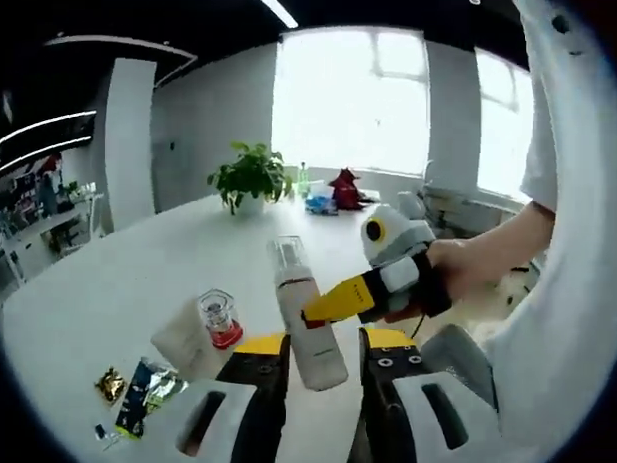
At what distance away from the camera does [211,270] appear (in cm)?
53.7

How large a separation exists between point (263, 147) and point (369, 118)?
62.90 inches

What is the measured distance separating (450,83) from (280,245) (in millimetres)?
2630

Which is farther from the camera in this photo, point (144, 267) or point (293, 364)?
point (144, 267)

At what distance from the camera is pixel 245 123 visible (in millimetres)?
2371

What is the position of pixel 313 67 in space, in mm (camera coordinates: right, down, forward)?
(45, -1924, 1945)

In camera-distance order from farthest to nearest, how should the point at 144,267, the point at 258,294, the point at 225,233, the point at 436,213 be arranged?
the point at 436,213
the point at 225,233
the point at 144,267
the point at 258,294

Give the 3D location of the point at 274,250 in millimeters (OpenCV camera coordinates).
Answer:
(-28, 16, 175)

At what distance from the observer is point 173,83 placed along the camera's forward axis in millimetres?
2384

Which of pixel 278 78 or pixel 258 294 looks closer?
pixel 258 294

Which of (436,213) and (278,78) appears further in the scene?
(278,78)

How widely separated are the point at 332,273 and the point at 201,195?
2938mm

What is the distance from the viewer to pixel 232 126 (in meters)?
2.420

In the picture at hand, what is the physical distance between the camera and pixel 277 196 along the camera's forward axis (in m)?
0.995

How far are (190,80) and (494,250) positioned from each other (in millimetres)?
3825

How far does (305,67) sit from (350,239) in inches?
91.23

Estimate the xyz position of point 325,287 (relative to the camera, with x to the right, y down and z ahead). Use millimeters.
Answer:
(40, 134, 495)

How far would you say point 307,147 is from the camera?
2.353 m

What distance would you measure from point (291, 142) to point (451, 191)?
192.5 centimetres

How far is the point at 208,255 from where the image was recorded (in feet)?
2.014

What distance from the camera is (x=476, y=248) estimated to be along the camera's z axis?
0.613 feet

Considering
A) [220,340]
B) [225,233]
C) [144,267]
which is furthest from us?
[225,233]

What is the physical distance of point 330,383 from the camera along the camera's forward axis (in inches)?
4.42
